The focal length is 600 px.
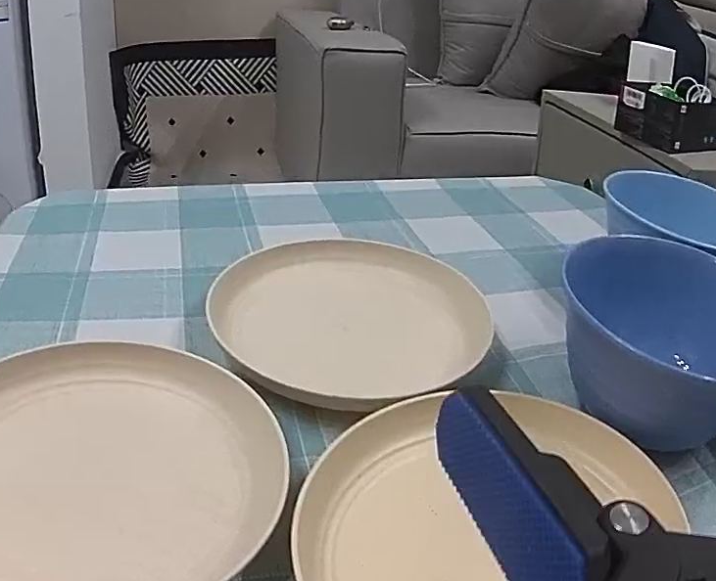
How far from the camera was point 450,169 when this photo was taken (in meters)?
1.29

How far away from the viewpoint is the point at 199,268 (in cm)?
48.8

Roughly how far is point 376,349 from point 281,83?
4.869 ft

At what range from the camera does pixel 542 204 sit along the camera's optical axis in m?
0.68

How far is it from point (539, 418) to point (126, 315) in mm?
291

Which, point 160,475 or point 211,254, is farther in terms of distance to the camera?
point 211,254

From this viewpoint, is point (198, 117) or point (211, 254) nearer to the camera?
point (211, 254)

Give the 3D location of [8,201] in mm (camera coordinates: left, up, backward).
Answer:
(859, 210, -1295)

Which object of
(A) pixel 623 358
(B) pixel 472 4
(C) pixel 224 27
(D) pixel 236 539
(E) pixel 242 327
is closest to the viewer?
(D) pixel 236 539

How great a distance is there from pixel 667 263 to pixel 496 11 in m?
1.41

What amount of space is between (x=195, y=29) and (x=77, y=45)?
0.60m

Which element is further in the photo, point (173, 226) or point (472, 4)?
point (472, 4)

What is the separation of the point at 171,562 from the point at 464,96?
148.9 cm

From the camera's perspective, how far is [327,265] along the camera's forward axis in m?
0.48

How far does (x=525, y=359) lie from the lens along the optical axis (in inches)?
16.47

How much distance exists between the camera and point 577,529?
0.08 metres

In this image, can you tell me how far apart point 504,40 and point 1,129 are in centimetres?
138.7

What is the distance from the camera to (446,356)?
1.331ft

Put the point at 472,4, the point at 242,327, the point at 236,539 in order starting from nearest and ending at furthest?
the point at 236,539 → the point at 242,327 → the point at 472,4

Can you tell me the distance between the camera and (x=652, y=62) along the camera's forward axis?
94.8 centimetres

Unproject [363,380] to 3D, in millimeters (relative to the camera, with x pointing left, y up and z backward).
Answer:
(-5, -57, -382)

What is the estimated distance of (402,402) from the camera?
323 millimetres

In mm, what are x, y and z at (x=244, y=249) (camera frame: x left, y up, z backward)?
(100, 36, -523)
